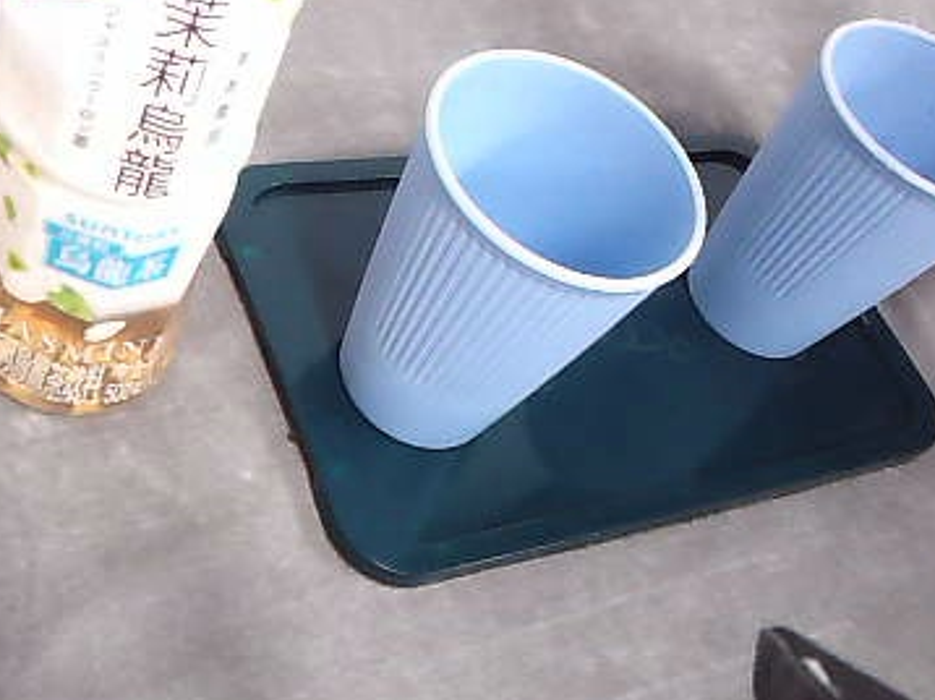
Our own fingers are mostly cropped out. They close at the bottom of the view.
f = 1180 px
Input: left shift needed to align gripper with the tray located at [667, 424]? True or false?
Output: false
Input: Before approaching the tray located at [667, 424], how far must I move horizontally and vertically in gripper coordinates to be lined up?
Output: 11.5 cm to the right, then 9.6 cm down
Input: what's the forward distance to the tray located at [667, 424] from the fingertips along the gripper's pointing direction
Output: about 30.1 cm
